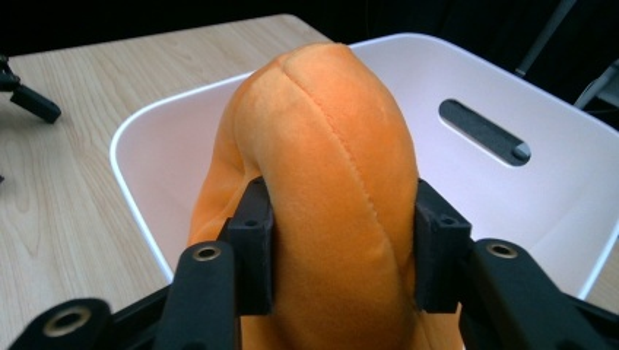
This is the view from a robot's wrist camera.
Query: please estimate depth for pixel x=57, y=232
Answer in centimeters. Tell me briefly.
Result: The depth of pixel x=57, y=232 is 25.8 centimeters.
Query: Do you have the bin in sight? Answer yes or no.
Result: Yes
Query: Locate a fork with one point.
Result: No fork in view, so I can't say.
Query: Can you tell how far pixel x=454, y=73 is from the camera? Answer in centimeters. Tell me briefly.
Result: From where the picture was taken, pixel x=454, y=73 is about 25.2 centimeters away.
